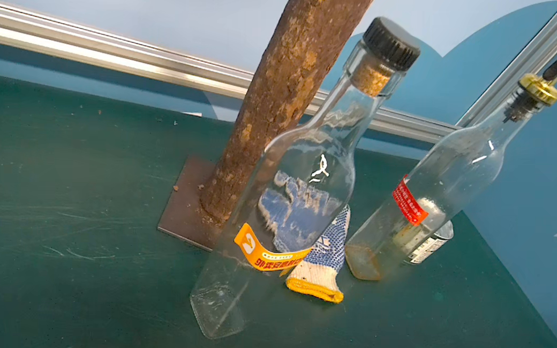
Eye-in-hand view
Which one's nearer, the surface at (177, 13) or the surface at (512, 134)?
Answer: The surface at (512, 134).
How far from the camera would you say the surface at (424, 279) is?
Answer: Depth: 53.3 cm.
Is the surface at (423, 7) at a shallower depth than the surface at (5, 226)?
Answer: no
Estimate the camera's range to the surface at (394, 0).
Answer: Looks like 59.5 cm.
